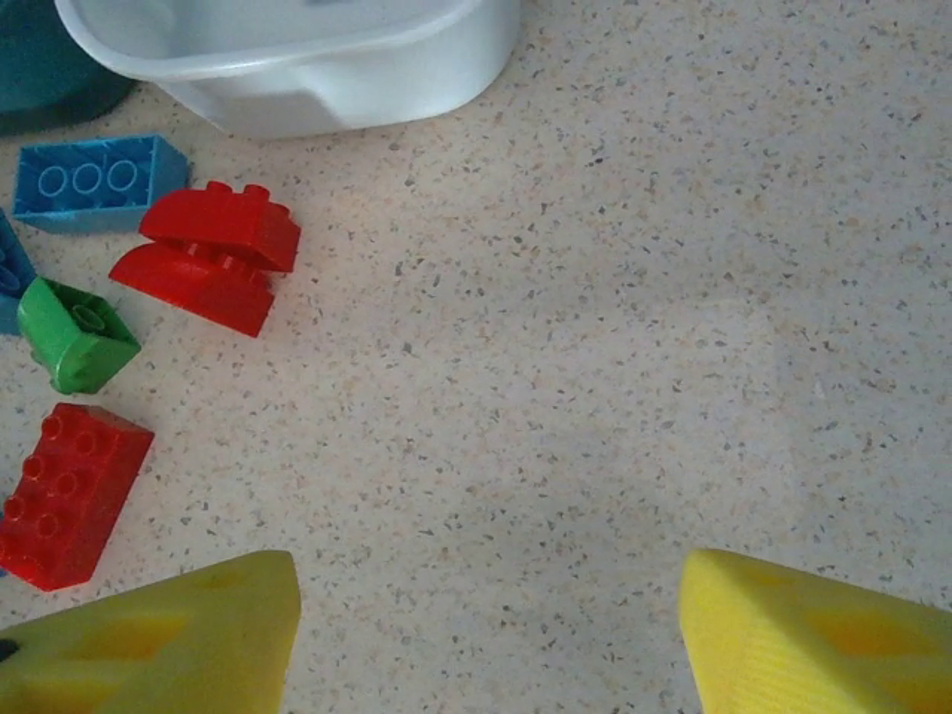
Can you tell me the distance from the gripper's fingers to the red lego seen at (64, 506) in inches?

7.8 in

L/R offset to the white tub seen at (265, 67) from the tips in inches?

left by 2.7 in

Quick one: lateral offset from the jaws to the blue lego seen at (81, 186) in inches?

left by 6.5 in

